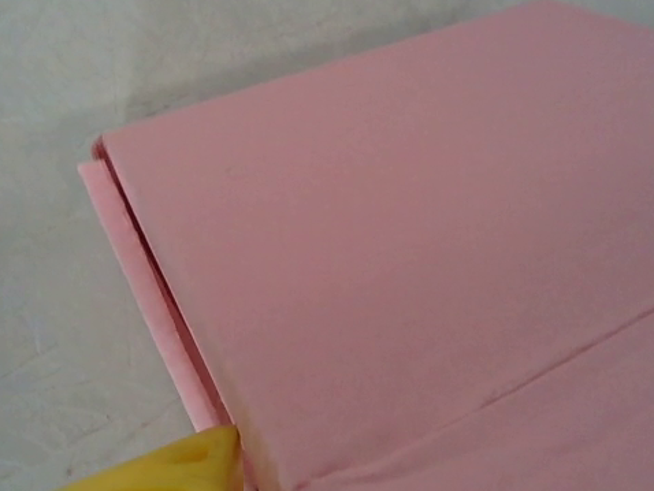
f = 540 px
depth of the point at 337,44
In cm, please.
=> About 19.6 centimeters from the camera.
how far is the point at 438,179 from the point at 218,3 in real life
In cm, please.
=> Roughly 11.4 centimeters in a straight line.
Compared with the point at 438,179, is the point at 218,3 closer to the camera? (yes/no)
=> no
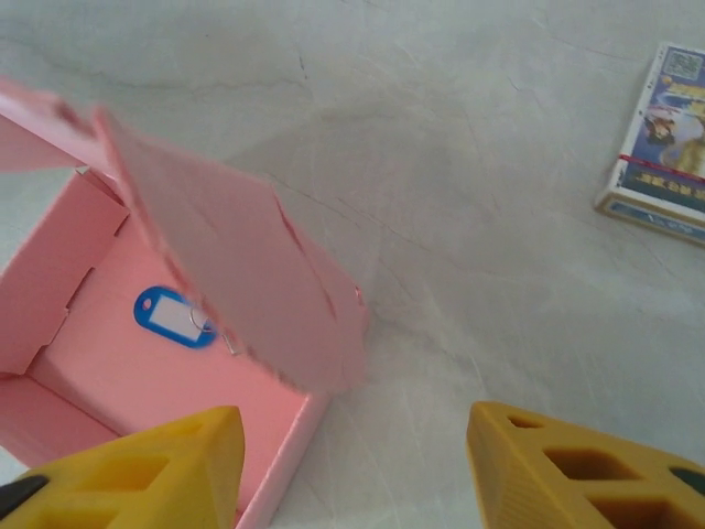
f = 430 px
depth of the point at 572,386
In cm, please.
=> About 18.5 centimeters from the camera.
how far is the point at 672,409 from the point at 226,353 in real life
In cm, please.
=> Roughly 19.7 centimeters in a straight line.
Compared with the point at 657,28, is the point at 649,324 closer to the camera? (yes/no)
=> yes
